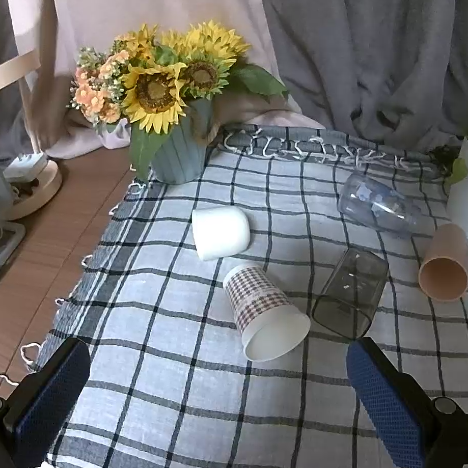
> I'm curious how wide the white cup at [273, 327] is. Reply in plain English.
The span of the white cup at [273, 327] from edge to edge is 2.3 in.
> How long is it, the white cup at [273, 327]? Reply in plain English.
Measured along its longest side, the white cup at [273, 327] is about 4.2 in.
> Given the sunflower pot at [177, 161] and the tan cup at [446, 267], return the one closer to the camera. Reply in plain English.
Comparing the sunflower pot at [177, 161] and the tan cup at [446, 267], the smaller distance from the camera belongs to the tan cup.
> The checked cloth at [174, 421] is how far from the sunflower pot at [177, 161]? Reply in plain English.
The 3D distance between the sunflower pot at [177, 161] and the checked cloth at [174, 421] comes to 15.5 in.
